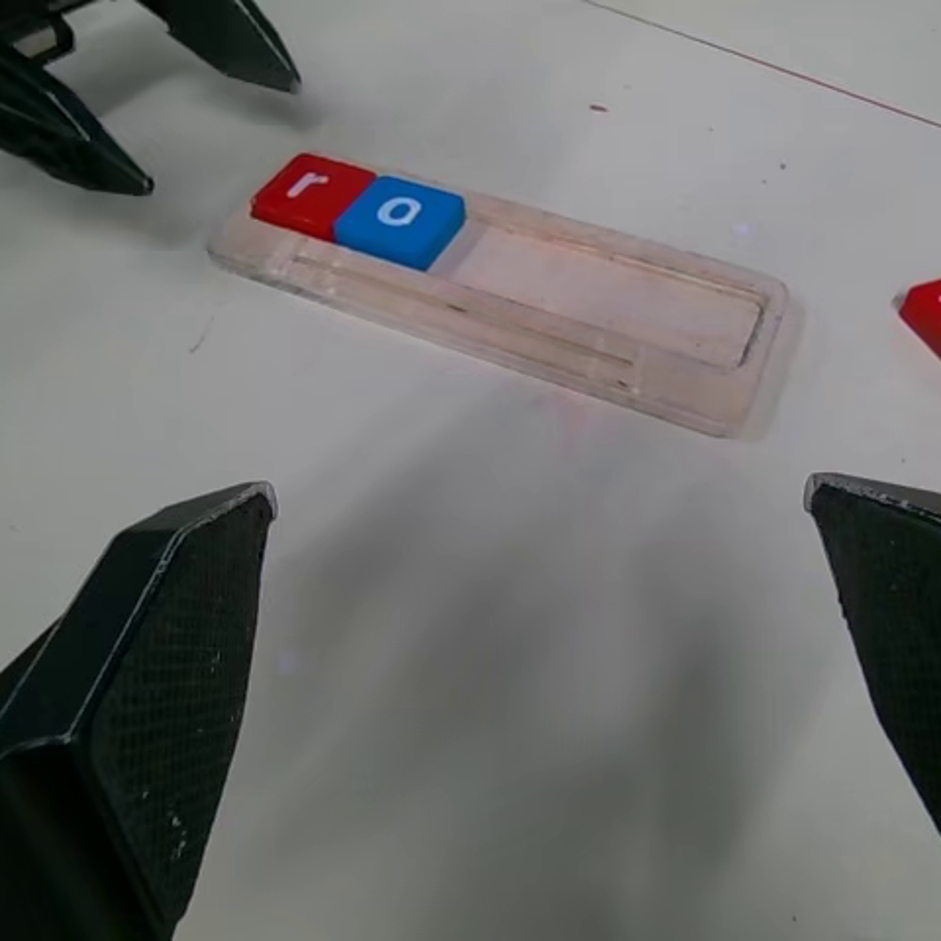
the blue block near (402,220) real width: 0.032 metres
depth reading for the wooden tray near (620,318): 0.211 metres
